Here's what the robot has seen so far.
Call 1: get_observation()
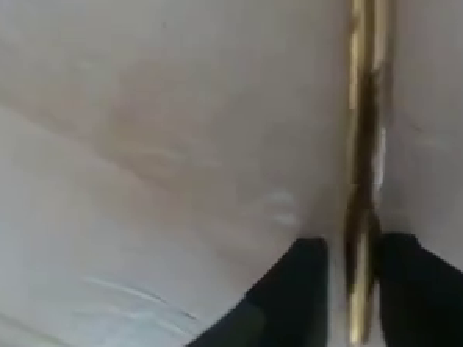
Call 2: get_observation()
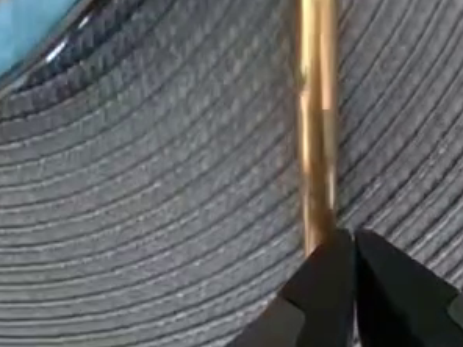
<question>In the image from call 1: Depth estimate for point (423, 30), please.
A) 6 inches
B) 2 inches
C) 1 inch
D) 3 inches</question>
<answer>D)</answer>
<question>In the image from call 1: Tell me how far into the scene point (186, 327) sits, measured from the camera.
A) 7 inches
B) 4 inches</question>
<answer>B)</answer>
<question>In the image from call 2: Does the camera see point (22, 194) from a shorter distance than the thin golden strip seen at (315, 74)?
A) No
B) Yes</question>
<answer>A)</answer>
